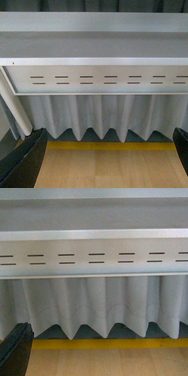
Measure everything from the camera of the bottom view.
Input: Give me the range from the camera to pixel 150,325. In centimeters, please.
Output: about 83.3 centimeters
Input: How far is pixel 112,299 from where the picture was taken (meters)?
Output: about 0.787 meters
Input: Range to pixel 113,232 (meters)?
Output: about 0.447 meters
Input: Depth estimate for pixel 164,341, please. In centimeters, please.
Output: about 82.8 centimeters
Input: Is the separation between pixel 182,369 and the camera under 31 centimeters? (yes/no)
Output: no
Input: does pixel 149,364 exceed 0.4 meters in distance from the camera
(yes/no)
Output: yes
